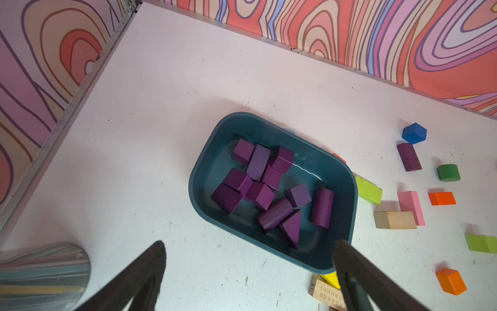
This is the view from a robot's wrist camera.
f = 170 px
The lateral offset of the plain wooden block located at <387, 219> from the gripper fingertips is 0.25 m to the right.
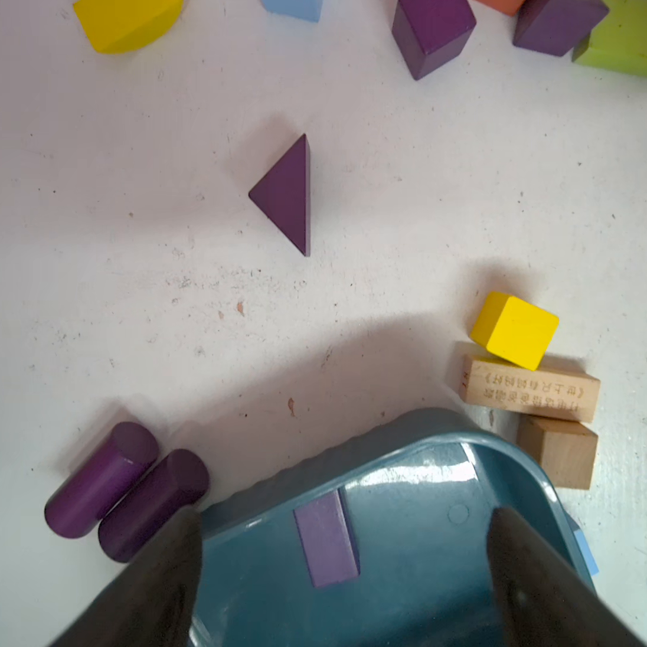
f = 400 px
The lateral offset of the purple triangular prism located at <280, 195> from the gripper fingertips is 0.03 m to the left.
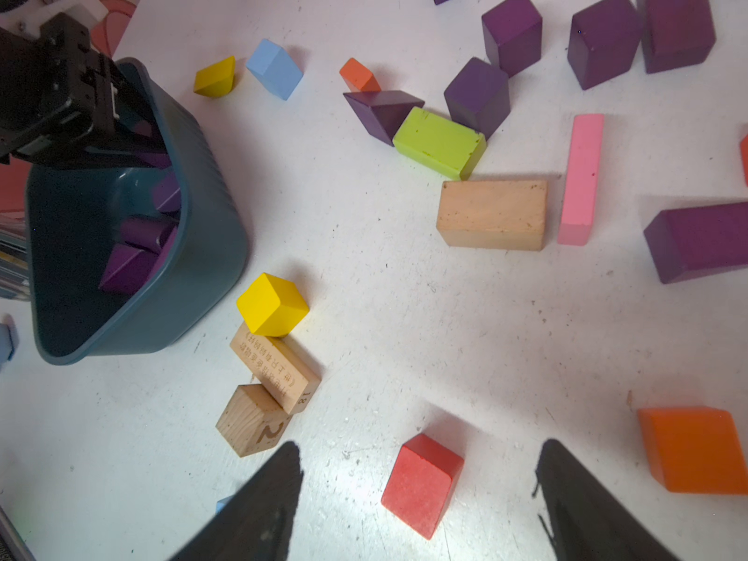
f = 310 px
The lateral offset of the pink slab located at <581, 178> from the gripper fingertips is 0.09 m to the right.
